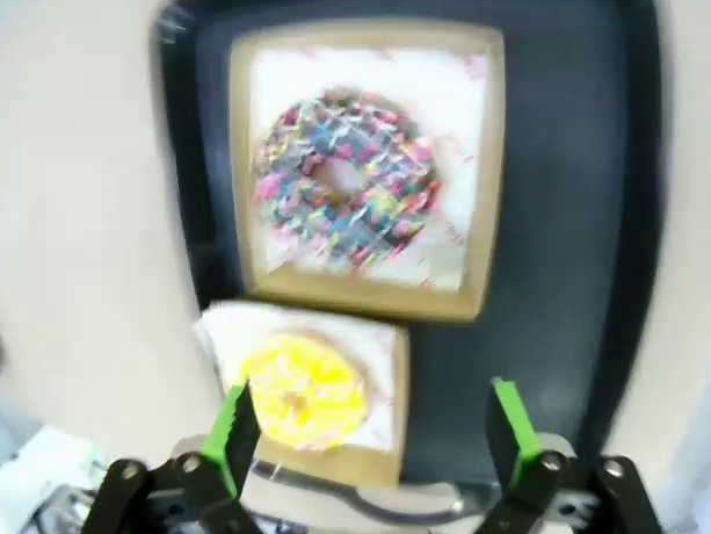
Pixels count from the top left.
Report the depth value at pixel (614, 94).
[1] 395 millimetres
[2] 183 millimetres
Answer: 2
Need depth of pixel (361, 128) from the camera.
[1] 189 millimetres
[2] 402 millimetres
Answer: 1
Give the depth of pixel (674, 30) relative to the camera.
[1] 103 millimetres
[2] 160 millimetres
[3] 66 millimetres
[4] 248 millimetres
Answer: 2
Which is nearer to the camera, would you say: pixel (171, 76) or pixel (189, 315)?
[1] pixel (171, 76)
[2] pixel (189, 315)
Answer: 1
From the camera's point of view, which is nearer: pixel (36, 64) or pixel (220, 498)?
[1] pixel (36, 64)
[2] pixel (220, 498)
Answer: 2
